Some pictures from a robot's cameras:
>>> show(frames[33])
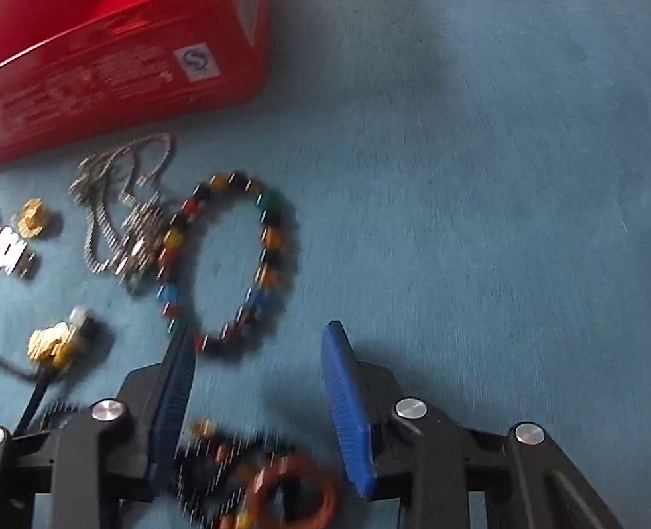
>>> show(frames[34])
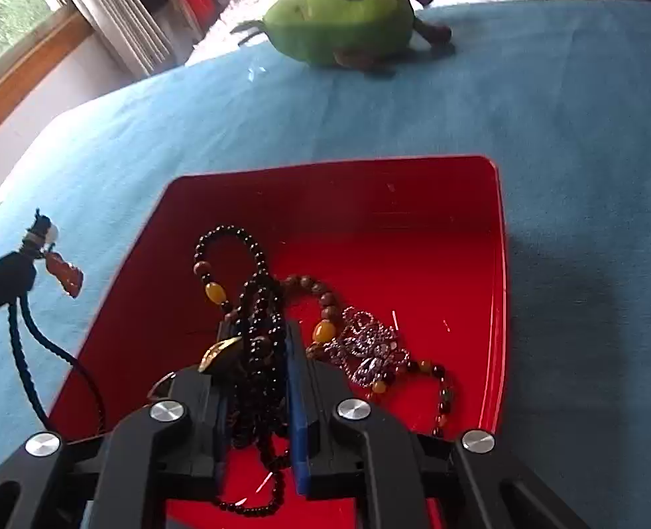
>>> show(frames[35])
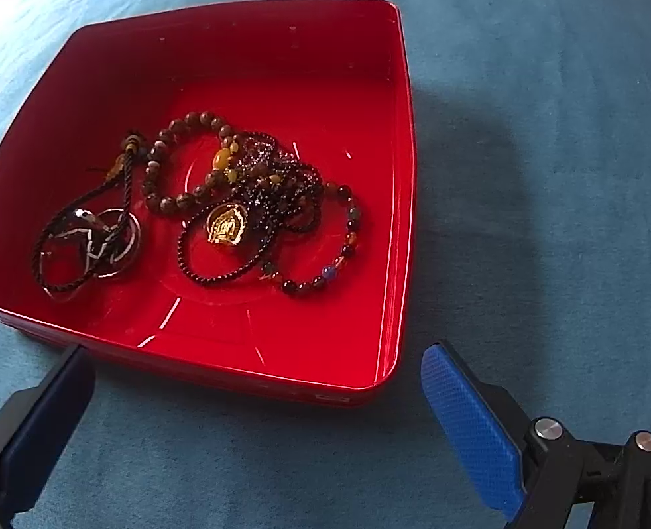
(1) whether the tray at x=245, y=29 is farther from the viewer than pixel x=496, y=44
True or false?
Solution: False.
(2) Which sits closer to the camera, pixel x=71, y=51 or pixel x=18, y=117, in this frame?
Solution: pixel x=18, y=117
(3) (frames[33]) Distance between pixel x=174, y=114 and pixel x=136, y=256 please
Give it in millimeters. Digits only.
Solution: 79
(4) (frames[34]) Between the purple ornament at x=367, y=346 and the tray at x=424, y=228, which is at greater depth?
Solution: tray
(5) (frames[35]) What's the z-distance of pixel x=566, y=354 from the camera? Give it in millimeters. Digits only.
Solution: 197
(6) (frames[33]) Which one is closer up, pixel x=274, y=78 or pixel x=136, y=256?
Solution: pixel x=136, y=256
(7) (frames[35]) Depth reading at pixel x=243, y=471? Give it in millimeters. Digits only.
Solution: 183
